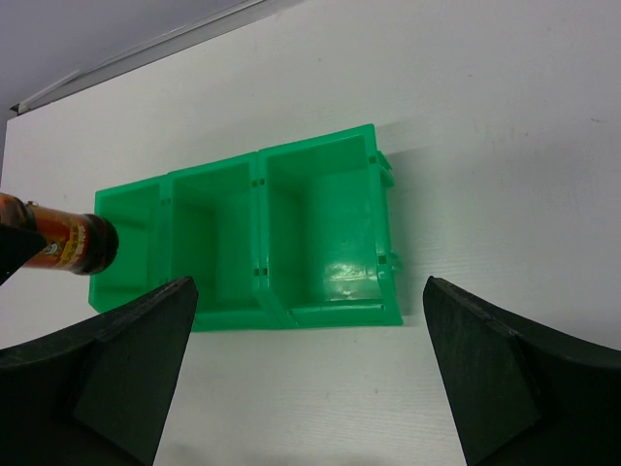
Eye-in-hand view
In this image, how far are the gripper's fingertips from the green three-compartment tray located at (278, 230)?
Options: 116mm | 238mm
238mm
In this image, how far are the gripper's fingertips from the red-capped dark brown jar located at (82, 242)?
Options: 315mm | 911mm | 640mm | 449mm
315mm
